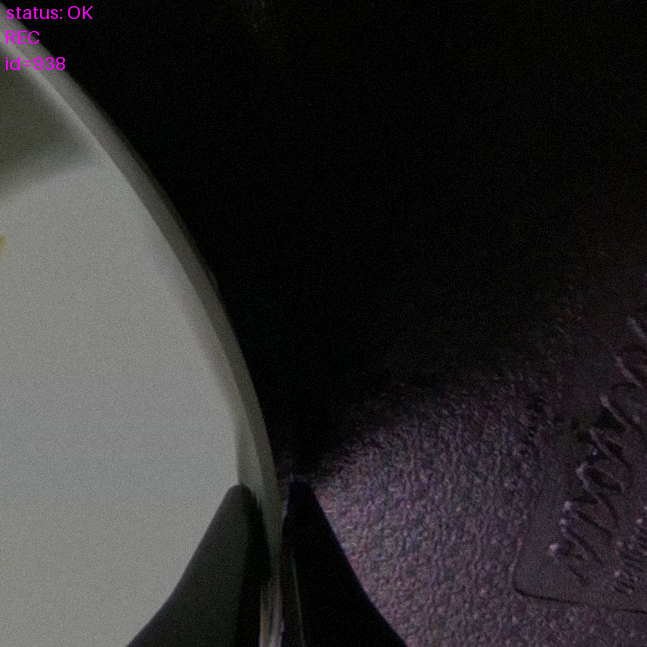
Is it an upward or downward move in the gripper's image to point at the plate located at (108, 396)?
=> up
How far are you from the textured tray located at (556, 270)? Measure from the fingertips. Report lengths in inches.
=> 2.4 in
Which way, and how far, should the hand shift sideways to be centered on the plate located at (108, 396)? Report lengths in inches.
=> left: 1.0 in
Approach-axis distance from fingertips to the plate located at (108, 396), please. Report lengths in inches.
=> 0.4 in
